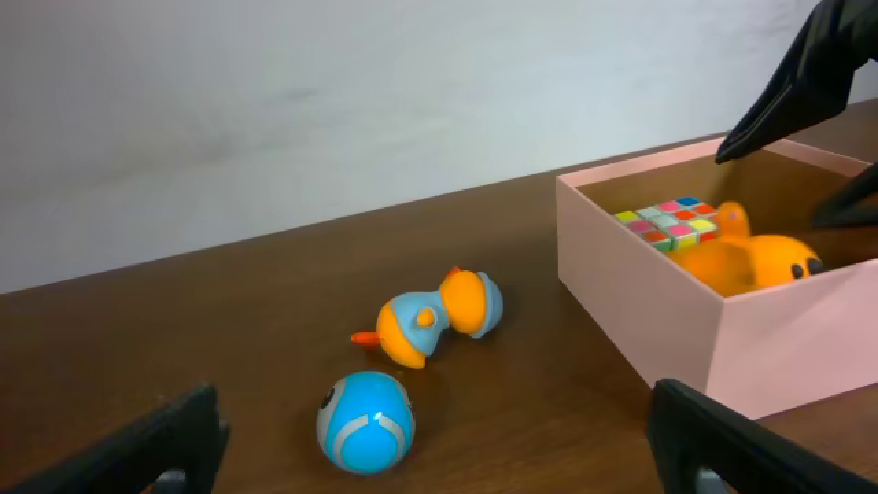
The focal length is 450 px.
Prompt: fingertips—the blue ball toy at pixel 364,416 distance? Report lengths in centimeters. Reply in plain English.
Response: It measures 17.0 cm.

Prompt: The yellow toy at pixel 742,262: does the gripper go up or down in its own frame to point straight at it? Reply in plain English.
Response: In the gripper's frame, the vertical direction toward the yellow toy at pixel 742,262 is down.

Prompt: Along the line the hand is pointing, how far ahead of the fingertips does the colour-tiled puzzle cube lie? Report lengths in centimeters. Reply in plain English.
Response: Roughly 26.2 cm.

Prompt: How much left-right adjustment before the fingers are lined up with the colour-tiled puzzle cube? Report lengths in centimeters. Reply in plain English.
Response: For the colour-tiled puzzle cube: 19.0 cm to the right.

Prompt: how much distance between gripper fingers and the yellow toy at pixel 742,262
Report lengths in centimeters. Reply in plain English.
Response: Distance is 28.8 cm.

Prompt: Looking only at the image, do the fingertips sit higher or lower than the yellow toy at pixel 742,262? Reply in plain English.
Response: The fingertips are lower in the image.

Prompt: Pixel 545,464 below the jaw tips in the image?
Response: Yes.

